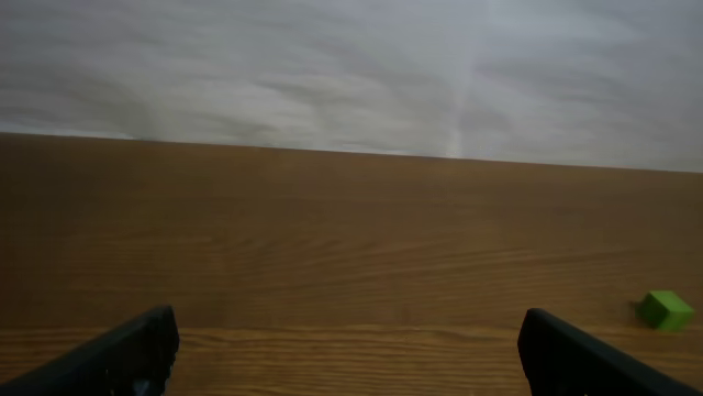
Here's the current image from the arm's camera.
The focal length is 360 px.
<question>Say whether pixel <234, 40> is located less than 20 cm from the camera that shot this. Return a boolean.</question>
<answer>false</answer>
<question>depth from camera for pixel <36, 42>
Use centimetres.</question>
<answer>51.3 cm</answer>
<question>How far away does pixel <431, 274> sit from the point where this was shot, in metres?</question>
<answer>0.381 m</answer>
